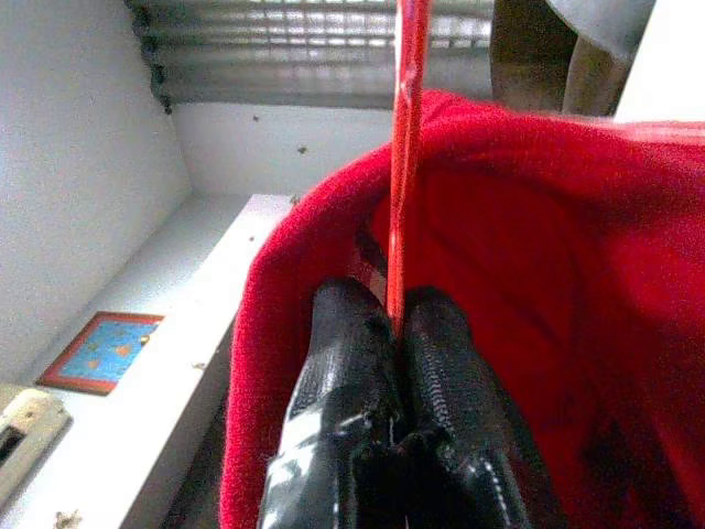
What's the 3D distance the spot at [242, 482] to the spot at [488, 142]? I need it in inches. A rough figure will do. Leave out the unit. 3
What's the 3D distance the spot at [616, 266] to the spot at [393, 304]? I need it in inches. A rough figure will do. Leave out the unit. 3
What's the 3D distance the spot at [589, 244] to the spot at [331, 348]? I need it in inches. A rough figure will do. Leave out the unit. 3
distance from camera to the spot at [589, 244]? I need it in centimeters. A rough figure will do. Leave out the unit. 12
